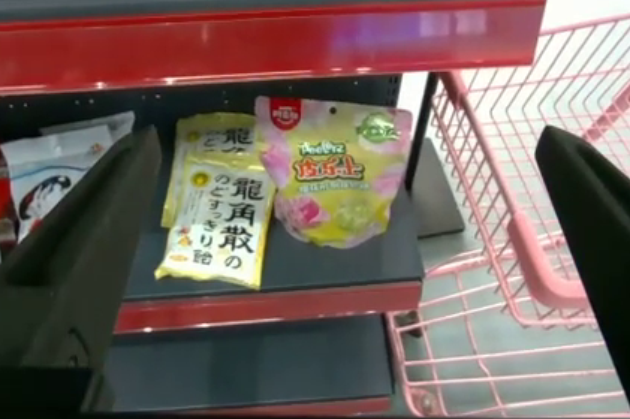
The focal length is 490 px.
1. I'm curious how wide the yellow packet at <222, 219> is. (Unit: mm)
121 mm.
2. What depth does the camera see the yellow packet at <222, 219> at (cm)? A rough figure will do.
64 cm.
